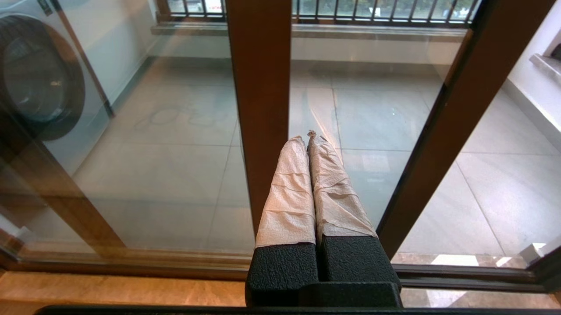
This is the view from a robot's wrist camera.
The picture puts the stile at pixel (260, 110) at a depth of 12.5 inches.
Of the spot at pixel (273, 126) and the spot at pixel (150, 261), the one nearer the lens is the spot at pixel (273, 126).
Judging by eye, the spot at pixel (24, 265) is 32.3 inches from the camera.
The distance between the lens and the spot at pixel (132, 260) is 34.4 inches.
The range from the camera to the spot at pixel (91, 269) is 33.9 inches.
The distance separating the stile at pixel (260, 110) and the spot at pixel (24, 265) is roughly 38.0 inches.
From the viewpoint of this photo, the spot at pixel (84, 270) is 33.8 inches away.
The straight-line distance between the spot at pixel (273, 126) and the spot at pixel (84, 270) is 34.8 inches.
